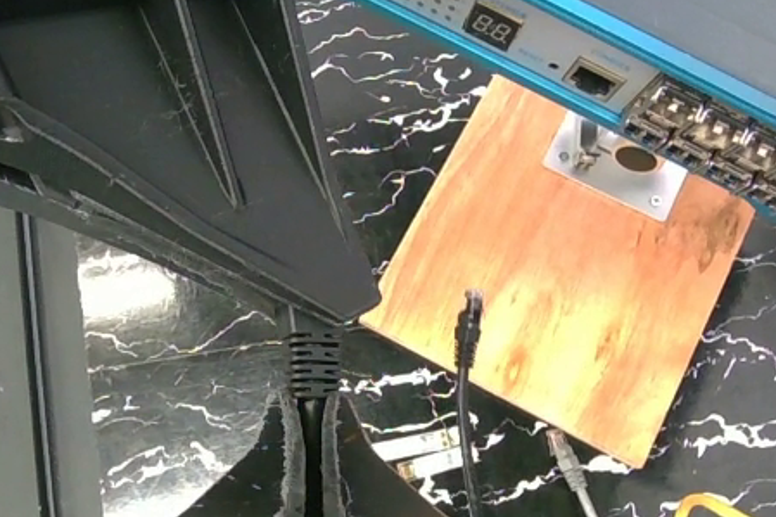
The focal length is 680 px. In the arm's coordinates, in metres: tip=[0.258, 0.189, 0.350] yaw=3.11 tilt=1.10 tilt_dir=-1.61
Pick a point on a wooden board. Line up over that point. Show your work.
Wooden board: at (602, 291)
Where the gripper would land: (314, 411)
Gap right in the picture: about 0.206 m
Gap up in the picture: about 0.119 m
Picture right, in the arm's axes = (cos(yaw), sin(yaw)) = (cos(3.11), sin(3.11)) = (-1.000, 0.032)
Picture up, in the arm's axes = (-sin(yaw), cos(yaw)) = (-0.032, -1.000)
Move = gap right * picture right + gap up * picture up = 0.206 * (-1.000, 0.032) + 0.119 * (-0.032, -1.000) = (-0.210, -0.112) m
New position = tip + move = (0.258, 0.189) + (-0.210, -0.112) = (0.048, 0.077) m
Length of the move = sqrt((-0.210)^2 + (-0.112)^2) = 0.238 m
Lined up before moving (within 0.02 m)? 0.238 >= 0.02, so no
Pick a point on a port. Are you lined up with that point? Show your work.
Port: at (586, 75)
Where the gripper would land: (314, 411)
Gap right in the picture: about 0.085 m
Gap up in the picture: about 0.108 m
Picture right, in the arm's axes = (cos(yaw), sin(yaw)) = (cos(3.11), sin(3.11)) = (-1.000, 0.032)
Picture up, in the arm's axes = (-sin(yaw), cos(yaw)) = (-0.032, -1.000)
Move = gap right * picture right + gap up * picture up = 0.085 * (-1.000, 0.032) + 0.108 * (-0.032, -1.000) = (-0.088, -0.105) m
New position = tip + move = (0.258, 0.189) + (-0.088, -0.105) = (0.170, 0.084) m
Length of the move = sqrt((-0.088)^2 + (-0.105)^2) = 0.137 m
Lined up (within 0.02 m)? 0.137 >= 0.02, so no
